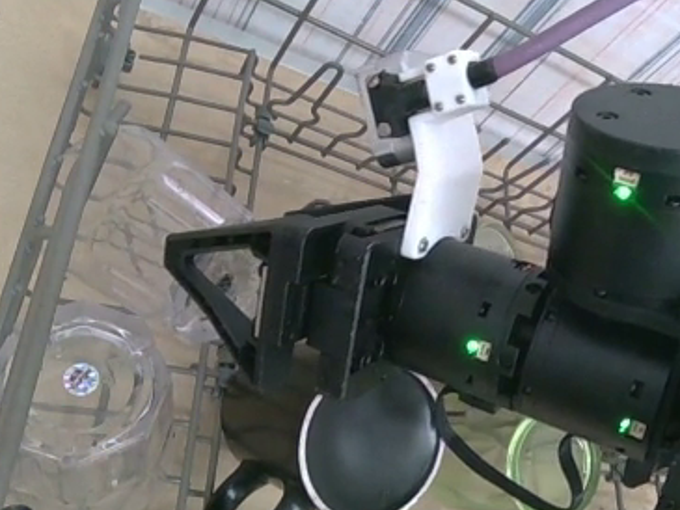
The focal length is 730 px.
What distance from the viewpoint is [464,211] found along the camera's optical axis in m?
0.287

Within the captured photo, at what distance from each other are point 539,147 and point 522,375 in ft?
1.739

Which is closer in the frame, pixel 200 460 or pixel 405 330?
pixel 405 330

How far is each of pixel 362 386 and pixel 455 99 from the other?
11.2 cm

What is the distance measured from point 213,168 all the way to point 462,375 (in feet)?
1.022

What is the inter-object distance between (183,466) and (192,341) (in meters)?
0.081

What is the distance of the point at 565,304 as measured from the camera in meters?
0.250

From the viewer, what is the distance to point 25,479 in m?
0.272

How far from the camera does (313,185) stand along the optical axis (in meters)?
0.564

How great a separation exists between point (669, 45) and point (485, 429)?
17.25 inches

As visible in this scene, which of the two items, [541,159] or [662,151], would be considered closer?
[662,151]

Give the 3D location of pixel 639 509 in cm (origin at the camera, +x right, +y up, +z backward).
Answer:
(24.3, -20.6, -56.5)

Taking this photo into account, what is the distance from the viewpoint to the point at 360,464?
1.091ft

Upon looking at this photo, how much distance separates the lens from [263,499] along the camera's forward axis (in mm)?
426

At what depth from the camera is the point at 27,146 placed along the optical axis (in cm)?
46.7

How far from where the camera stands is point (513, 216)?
0.635m

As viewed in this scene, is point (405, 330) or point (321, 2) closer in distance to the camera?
point (405, 330)

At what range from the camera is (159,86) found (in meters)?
0.539

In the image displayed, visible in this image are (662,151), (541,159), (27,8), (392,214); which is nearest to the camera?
(662,151)

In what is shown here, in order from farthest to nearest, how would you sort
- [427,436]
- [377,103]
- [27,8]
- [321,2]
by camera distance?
[321,2] > [27,8] > [427,436] > [377,103]

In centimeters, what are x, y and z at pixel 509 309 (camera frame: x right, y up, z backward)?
(6.1, -2.0, -25.6)

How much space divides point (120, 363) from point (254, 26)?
40.3 centimetres

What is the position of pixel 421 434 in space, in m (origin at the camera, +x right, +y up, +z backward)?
(0.040, -0.087, -0.348)
